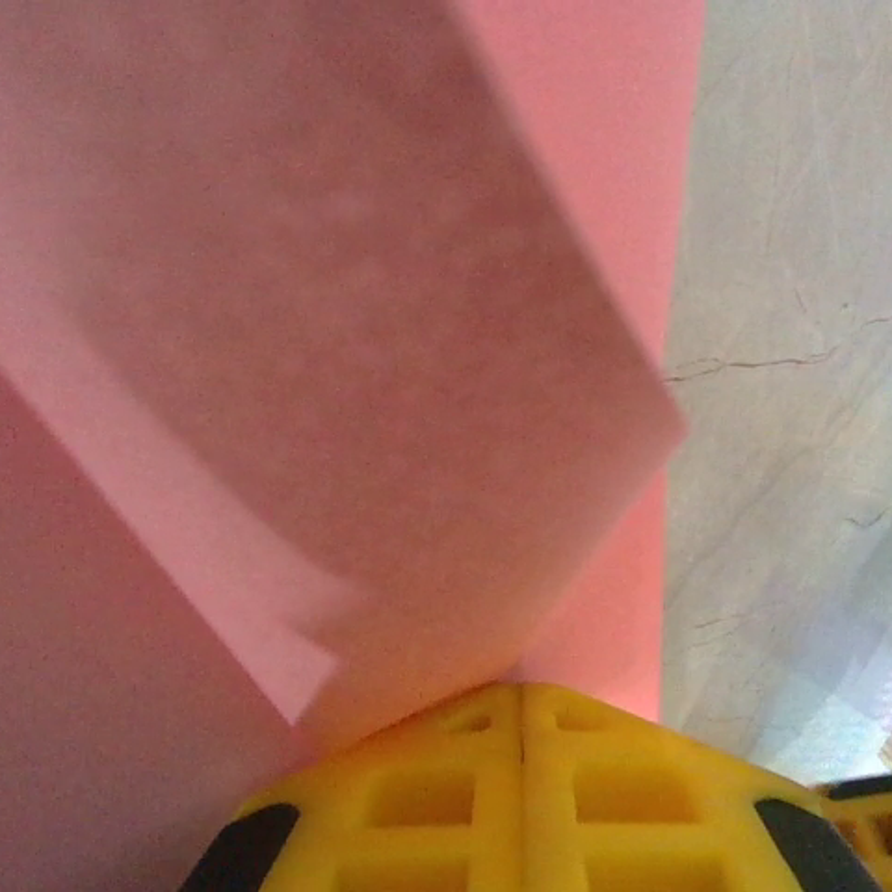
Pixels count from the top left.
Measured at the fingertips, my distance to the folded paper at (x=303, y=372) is 0.057 m.
